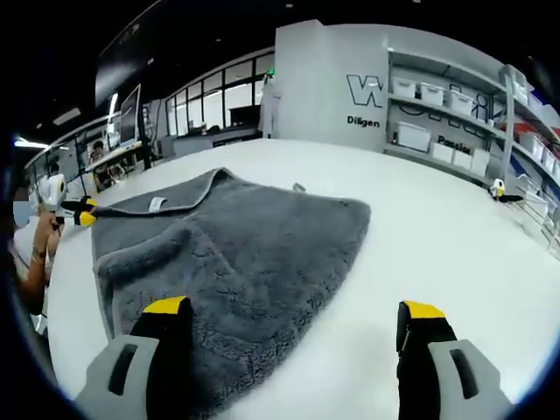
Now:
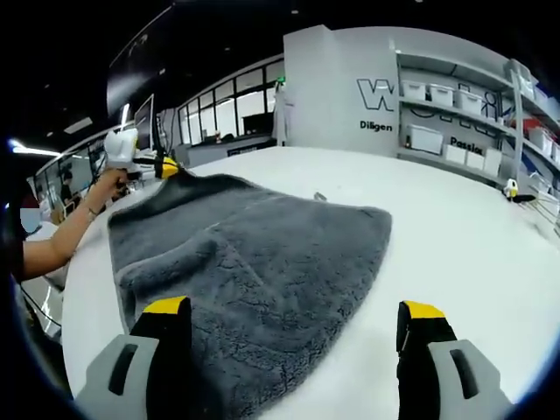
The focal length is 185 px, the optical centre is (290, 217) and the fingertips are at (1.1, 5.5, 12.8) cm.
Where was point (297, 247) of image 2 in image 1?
[271, 236]
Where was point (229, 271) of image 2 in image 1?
[202, 259]
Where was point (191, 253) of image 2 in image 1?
[166, 241]
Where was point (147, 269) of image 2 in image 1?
[123, 258]
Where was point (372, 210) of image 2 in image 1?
[350, 201]
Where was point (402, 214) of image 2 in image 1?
[383, 208]
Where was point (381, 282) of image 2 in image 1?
[357, 273]
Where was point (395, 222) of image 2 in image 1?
[373, 214]
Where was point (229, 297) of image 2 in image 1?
[200, 286]
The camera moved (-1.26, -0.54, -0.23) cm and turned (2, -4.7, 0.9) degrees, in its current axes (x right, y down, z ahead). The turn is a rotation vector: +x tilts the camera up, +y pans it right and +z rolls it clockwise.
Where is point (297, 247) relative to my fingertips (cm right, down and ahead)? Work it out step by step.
Same point in image 1: (271, 236)
Lens distortion: too large to triangulate
Depth by eye ≈ 21.5 cm
Right of the camera = (x − centre x) × depth / focal length = (297 − 290) × 21.5 / 185 = 0.8 cm
Down from the camera = (y − centre y) × depth / focal length = (247 − 217) × 21.5 / 185 = 3.5 cm
From the fingertips = (right, down, depth) − fingertips = (0.8, 3.5, 21.5) − (1.1, 5.5, 12.8) = (-0.3, -2.0, 8.7) cm
Between the fingers? no
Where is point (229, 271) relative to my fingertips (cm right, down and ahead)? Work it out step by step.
Same point in image 1: (202, 259)
Lens distortion: too large to triangulate
Depth by eye ≈ 17.1 cm
Right of the camera ≈ -6.0 cm
Down from the camera ≈ 5.3 cm
From the fingertips = (right, down, depth) − fingertips = (-6.0, 5.3, 17.1) − (1.1, 5.5, 12.8) = (-7.1, -0.2, 4.3) cm
Between the fingers? no
